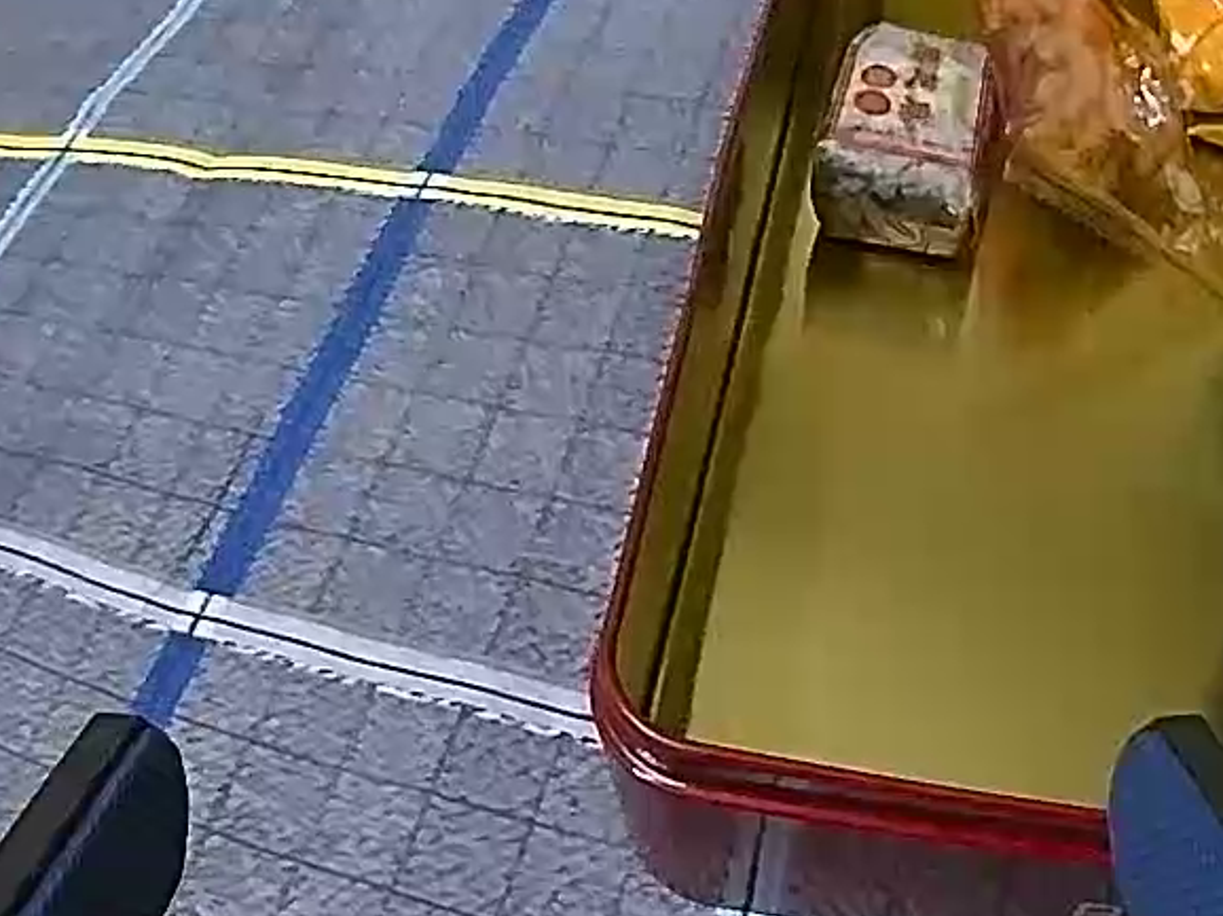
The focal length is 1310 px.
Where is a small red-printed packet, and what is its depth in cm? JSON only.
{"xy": [898, 174], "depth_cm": 23.9}
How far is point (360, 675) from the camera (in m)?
0.206
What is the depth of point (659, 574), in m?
0.176
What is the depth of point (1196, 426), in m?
0.226
